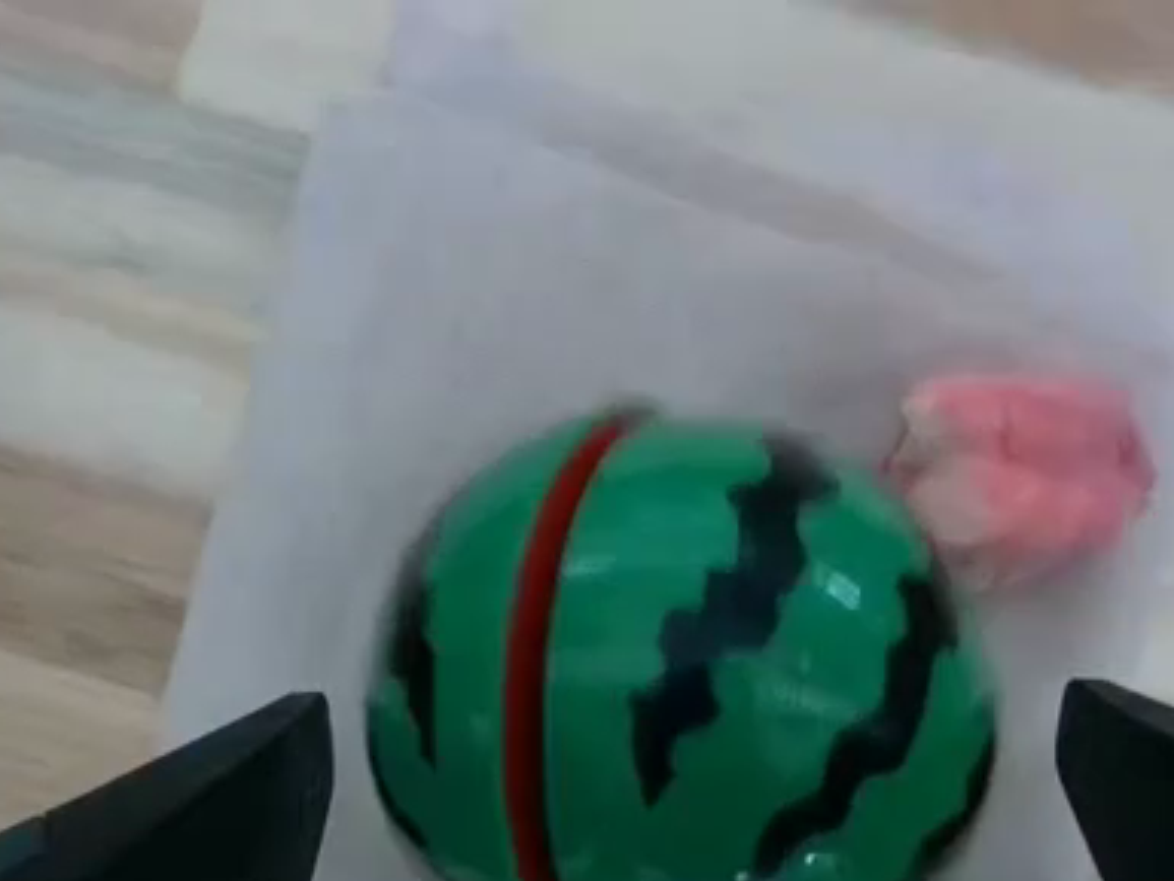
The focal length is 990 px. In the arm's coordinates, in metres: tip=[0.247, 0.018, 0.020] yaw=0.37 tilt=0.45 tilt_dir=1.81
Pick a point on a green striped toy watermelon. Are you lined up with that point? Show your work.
Green striped toy watermelon: at (669, 717)
Going straight down, the gripper lands at: (692, 730)
Offset right in the picture ≈ -0.007 m
Offset up in the picture ≈ 0.003 m
Picture right, in the arm's axes = (cos(yaw), sin(yaw)) = (cos(0.37), sin(0.37)) = (0.932, 0.362)
Picture up, in the arm's axes = (-sin(yaw), cos(yaw)) = (-0.362, 0.932)
Move = offset right * picture right + offset up * picture up = -0.007 * (0.932, 0.362) + 0.003 * (-0.362, 0.932) = (-0.008, 0.000) m
Target = tip + move = (0.247, 0.018) + (-0.008, 0.000) = (0.239, 0.018) m
Distance to move = sqrt((-0.008)^2 + 0.000^2) = 0.008 m
Lined up (within 0.02 m)? 0.008 < 0.02, so yes
